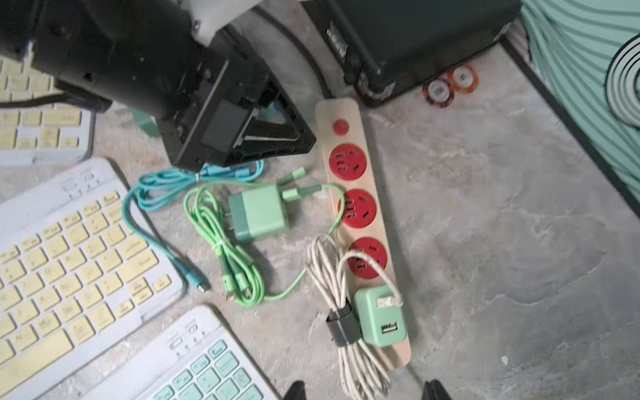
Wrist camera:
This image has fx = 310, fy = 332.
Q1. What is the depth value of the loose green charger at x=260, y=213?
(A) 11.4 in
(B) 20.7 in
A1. A

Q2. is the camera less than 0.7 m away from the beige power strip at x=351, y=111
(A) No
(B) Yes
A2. B

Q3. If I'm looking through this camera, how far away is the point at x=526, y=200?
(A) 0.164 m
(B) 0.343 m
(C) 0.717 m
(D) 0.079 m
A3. B

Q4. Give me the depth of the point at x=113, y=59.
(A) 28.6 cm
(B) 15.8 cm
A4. B

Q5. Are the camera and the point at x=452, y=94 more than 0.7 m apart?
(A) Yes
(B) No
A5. B

